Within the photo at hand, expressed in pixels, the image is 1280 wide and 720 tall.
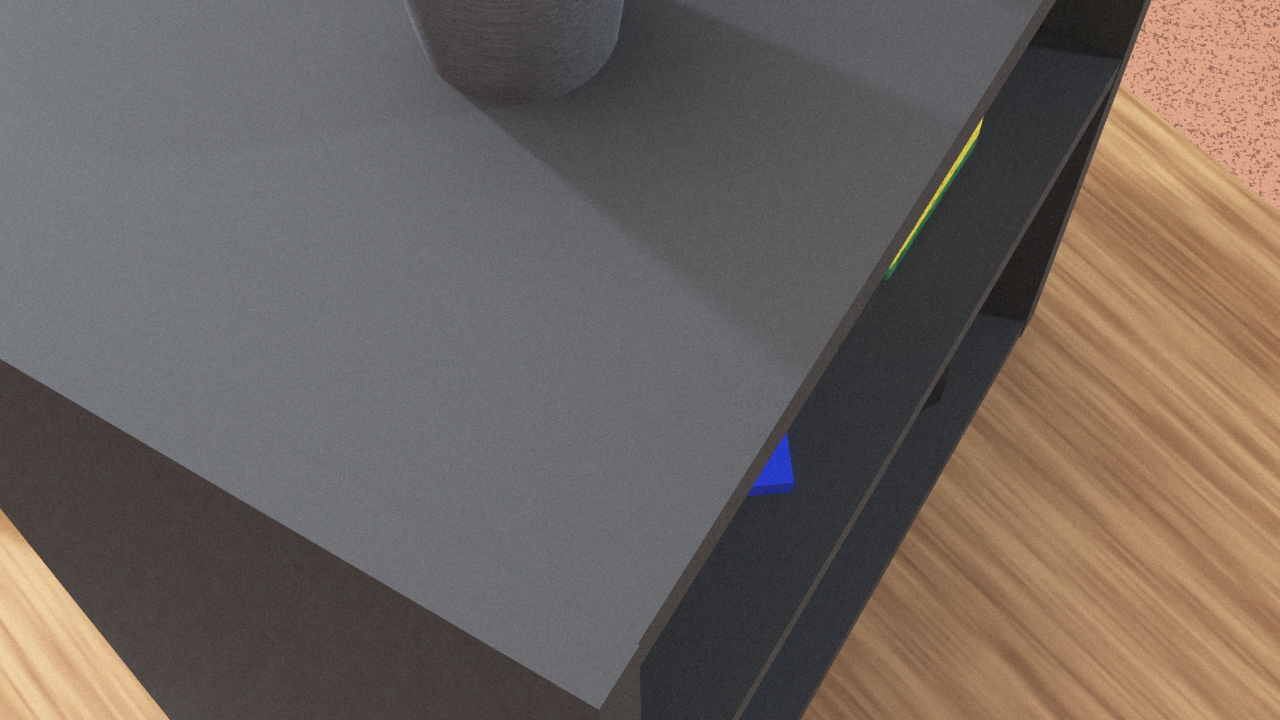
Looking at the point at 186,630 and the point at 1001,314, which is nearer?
the point at 186,630

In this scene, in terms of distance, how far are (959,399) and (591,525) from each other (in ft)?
1.51

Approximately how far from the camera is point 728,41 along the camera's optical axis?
0.40m

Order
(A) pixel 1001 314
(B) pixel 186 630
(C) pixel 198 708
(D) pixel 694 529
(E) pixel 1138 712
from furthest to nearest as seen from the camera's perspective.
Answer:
1. (A) pixel 1001 314
2. (E) pixel 1138 712
3. (C) pixel 198 708
4. (B) pixel 186 630
5. (D) pixel 694 529

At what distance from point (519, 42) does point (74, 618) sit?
470mm

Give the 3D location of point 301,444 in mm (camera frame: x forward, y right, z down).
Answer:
(353, -68, 17)

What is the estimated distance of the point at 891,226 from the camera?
0.38 m

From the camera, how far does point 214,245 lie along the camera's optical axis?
376 mm

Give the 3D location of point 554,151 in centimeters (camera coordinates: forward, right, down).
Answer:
(38.7, -1.9, -4.6)

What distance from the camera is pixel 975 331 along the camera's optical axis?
0.80 meters

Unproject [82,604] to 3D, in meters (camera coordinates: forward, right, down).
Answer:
(0.571, -0.180, 0.079)

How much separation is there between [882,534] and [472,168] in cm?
40.7

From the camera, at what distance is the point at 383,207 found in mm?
380

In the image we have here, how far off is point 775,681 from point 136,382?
0.41m

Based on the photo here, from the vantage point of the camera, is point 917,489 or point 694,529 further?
point 917,489

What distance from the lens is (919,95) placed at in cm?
39.4

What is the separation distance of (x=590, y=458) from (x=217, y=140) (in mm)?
114

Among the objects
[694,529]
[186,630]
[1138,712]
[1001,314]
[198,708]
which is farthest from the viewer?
[1001,314]

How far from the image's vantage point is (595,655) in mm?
331

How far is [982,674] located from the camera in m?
0.73

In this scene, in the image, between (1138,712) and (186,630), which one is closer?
(186,630)

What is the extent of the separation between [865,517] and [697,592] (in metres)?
0.23

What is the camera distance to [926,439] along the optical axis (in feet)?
2.53
